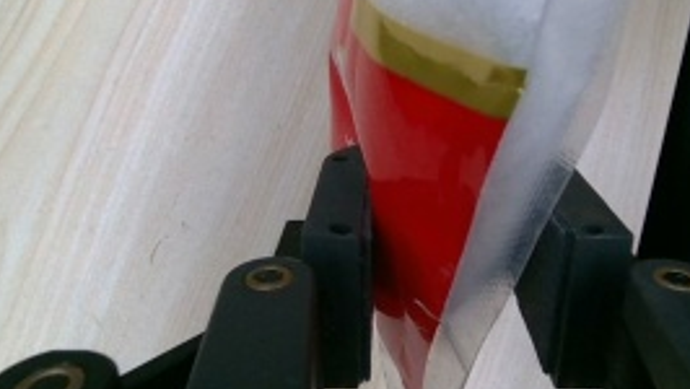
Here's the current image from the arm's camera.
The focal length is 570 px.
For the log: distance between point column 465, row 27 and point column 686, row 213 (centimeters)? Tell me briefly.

~30.2 cm

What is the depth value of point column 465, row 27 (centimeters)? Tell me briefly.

About 6.5 cm from the camera.

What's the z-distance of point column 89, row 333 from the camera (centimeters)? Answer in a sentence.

The depth is 22.0 cm.

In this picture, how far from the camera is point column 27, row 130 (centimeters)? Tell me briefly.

23.7 cm, roughly.

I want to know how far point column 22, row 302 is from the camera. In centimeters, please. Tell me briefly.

Close to 22.3 cm.

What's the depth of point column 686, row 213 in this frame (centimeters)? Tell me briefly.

30.4 cm from the camera.

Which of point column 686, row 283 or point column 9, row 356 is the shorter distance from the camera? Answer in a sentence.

Point column 686, row 283 is nearer.

